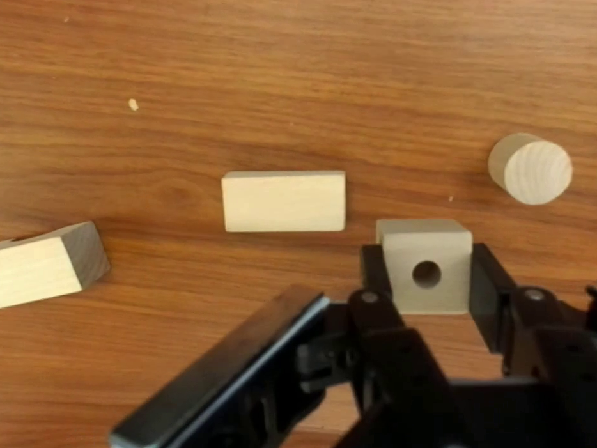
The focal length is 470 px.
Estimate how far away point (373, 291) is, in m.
0.128
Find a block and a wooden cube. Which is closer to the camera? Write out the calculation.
Block: at (16, 272), depth ≈ 23.5 cm
Wooden cube: at (426, 243), depth ≈ 16.6 cm
Compare the depths: 16.6 < 23.5
Closer: wooden cube
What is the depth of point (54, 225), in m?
0.260
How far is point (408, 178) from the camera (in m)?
0.243
